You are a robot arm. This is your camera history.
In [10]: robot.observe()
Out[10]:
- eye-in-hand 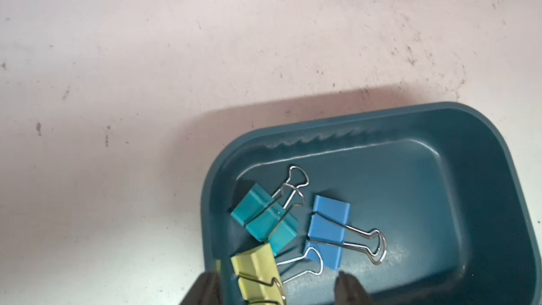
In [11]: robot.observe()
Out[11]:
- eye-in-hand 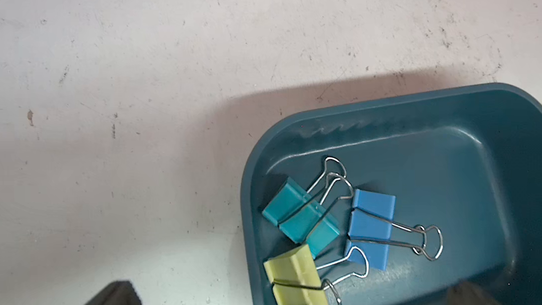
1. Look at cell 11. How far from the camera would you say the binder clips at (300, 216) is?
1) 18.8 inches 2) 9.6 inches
2
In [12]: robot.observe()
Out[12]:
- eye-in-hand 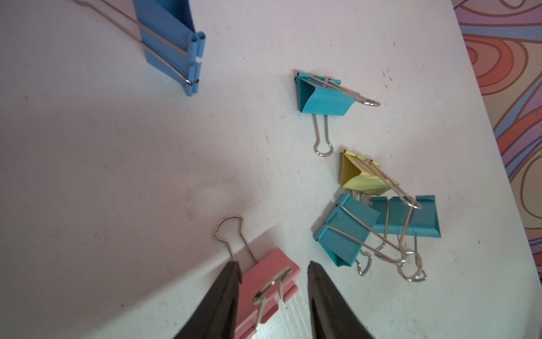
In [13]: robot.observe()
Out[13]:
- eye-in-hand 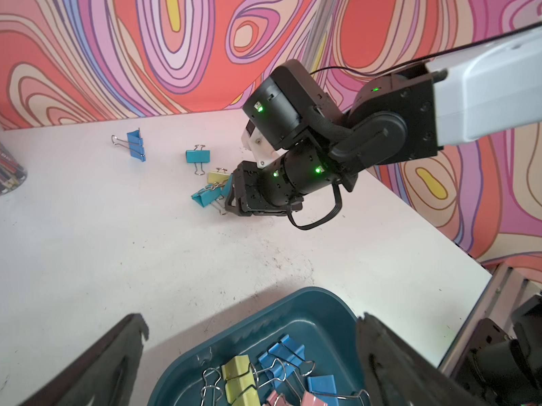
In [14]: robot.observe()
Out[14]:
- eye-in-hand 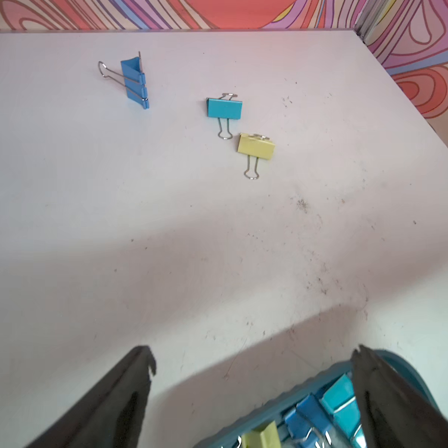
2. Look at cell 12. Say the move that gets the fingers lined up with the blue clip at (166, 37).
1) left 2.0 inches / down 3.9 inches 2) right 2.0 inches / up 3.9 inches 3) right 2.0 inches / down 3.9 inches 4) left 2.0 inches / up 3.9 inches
4
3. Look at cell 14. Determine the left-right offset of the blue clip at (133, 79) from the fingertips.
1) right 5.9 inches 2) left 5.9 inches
2
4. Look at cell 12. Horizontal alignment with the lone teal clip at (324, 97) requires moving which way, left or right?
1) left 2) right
2
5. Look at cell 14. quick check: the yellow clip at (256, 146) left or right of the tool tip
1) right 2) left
1
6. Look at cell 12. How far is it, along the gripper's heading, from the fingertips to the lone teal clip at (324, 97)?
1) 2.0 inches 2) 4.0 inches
2
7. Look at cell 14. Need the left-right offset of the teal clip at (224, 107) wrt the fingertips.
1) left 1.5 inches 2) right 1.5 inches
1
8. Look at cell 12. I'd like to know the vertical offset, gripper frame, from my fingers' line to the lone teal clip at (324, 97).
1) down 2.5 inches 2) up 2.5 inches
2
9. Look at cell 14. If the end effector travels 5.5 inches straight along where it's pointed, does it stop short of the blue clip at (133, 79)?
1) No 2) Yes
2
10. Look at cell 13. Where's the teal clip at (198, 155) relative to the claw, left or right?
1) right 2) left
2
